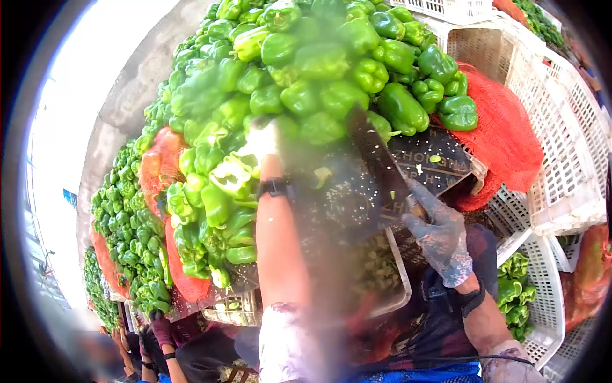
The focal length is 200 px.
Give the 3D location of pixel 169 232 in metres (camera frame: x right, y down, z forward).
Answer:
(-0.556, 0.124, 0.543)

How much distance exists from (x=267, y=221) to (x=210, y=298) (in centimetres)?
46.2

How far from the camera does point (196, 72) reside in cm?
40.2

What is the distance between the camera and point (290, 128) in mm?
460

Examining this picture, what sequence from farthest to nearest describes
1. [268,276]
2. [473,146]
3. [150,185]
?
[150,185]
[473,146]
[268,276]

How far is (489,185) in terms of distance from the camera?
1.246 ft

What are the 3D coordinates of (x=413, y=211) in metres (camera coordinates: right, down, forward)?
(0.126, 0.019, 0.254)

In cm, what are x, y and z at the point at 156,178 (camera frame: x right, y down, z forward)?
(-61.2, -7.0, 52.4)

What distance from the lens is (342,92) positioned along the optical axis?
0.369m

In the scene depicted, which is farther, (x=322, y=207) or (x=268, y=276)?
(x=322, y=207)

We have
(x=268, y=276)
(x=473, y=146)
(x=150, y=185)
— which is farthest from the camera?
(x=150, y=185)

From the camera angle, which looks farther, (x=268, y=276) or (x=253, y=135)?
(x=253, y=135)

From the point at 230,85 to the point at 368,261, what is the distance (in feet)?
2.254

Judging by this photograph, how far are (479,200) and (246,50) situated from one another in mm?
723

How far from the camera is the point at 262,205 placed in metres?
0.292

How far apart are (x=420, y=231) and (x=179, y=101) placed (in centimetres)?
77.9

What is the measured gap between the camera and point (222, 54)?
426 millimetres

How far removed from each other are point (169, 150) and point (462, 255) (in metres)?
0.876

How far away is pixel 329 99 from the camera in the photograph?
38.1 centimetres

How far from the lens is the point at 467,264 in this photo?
7.89 inches

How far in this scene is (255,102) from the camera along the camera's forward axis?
412mm

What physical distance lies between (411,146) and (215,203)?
0.473 m
